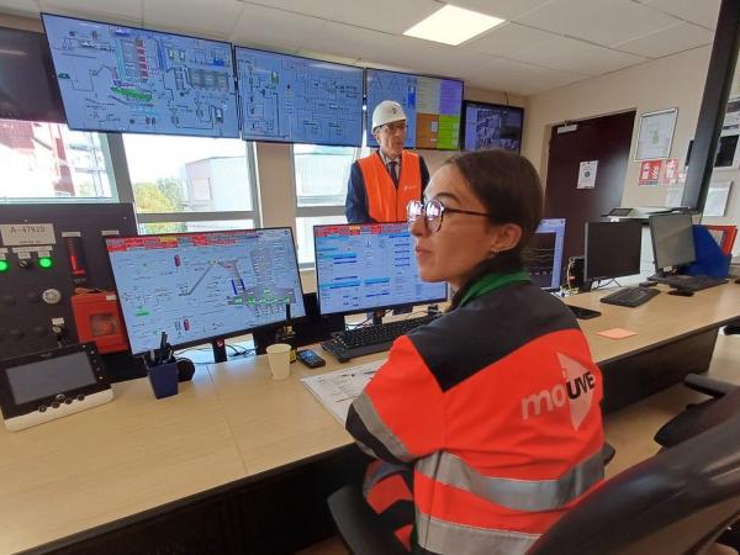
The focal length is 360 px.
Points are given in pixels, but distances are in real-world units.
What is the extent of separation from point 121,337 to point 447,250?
43.3 inches

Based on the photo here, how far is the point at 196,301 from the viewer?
3.85 ft

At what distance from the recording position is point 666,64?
356cm

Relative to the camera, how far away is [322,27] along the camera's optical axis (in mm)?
3028

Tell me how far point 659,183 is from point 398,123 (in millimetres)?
3029

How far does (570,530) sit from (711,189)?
4315 millimetres

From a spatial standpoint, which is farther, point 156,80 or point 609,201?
point 609,201

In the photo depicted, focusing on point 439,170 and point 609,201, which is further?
point 609,201

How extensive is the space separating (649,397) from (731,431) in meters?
2.47

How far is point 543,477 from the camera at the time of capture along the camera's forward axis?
60 centimetres

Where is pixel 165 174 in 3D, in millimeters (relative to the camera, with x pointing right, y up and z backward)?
(-1939, 982, -3535)

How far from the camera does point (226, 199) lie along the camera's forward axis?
3779 mm

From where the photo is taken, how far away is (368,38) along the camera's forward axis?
3.23 meters

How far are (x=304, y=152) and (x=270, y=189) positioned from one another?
589 millimetres

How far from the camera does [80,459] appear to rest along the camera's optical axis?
84cm

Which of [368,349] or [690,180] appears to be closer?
[368,349]

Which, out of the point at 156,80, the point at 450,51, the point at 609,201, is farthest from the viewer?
the point at 609,201

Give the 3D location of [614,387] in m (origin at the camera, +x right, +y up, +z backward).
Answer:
(1.44, -0.65, -2.10)

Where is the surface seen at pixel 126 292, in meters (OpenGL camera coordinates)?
(-0.69, -0.04, -1.06)

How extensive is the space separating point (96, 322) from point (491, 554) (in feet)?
4.10

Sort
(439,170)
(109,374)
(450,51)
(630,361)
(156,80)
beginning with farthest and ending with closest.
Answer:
(450,51) > (156,80) > (630,361) > (109,374) > (439,170)

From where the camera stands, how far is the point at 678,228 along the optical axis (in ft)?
8.10

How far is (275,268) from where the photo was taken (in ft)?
4.33
